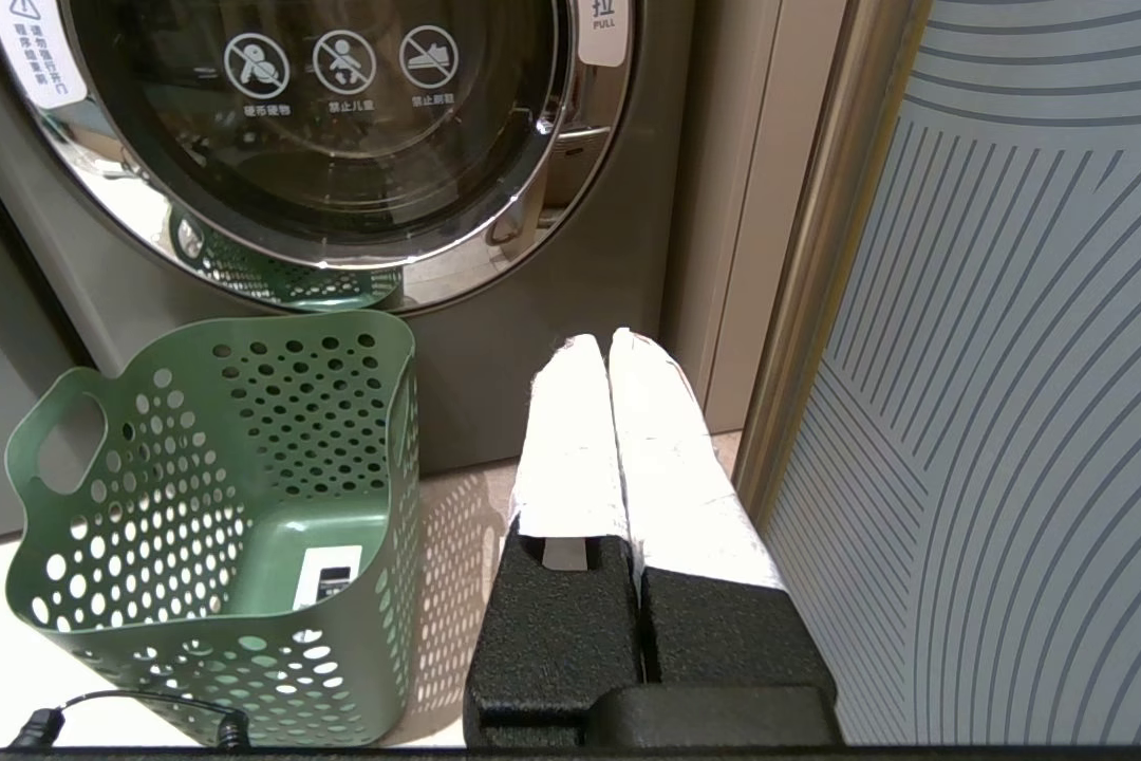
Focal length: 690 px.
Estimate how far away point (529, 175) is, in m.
0.690
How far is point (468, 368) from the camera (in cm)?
84.2
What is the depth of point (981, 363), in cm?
32.9
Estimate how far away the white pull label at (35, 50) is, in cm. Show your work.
True size ≈ 5.1 cm
Edges: (7, 60), (67, 39)
Apparent size = √((67 − 7)² + (60 − 39)²) = 64 px
Depth = focal length × true size ÷ apparent size = 690 × 5.1 ÷ 64 = 55.0 cm
